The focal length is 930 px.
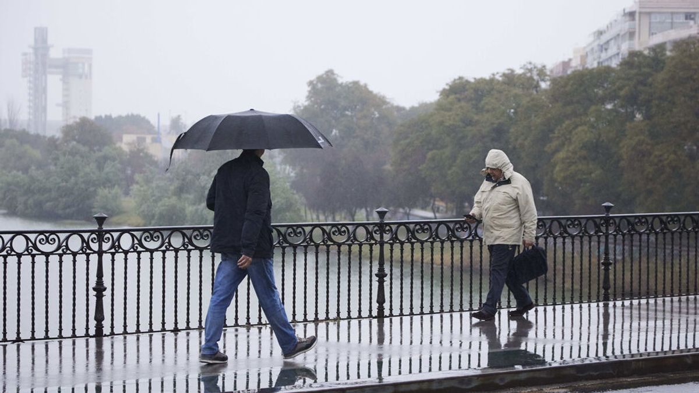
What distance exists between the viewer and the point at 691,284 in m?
32.1

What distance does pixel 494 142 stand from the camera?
228 feet

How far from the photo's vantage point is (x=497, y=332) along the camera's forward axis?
8961mm

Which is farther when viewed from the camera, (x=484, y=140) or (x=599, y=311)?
(x=484, y=140)

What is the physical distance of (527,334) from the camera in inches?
349

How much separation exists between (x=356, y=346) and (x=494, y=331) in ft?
5.07

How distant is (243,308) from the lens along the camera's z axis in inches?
1336

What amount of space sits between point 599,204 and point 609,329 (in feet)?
154

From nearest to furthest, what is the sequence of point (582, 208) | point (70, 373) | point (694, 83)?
1. point (70, 373)
2. point (694, 83)
3. point (582, 208)

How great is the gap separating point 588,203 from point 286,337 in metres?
49.3

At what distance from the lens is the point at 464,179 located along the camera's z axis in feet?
229

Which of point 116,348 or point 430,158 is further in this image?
point 430,158

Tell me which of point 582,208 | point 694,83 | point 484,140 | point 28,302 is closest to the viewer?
point 28,302

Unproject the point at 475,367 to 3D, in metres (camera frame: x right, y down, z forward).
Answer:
(0.99, 1.34, 7.32)

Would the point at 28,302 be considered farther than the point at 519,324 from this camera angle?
Yes

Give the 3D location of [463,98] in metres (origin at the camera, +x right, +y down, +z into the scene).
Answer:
(9.38, -8.06, 77.00)

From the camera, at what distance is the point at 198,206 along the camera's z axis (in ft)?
241

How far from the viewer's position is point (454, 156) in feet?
237

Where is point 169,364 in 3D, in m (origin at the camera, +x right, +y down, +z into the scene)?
(-1.44, 1.34, 7.46)

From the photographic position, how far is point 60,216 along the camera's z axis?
73.1 metres

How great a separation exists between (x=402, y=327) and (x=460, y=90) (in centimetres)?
6992

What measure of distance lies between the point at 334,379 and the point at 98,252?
2.98 metres

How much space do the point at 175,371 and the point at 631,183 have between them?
45.9m
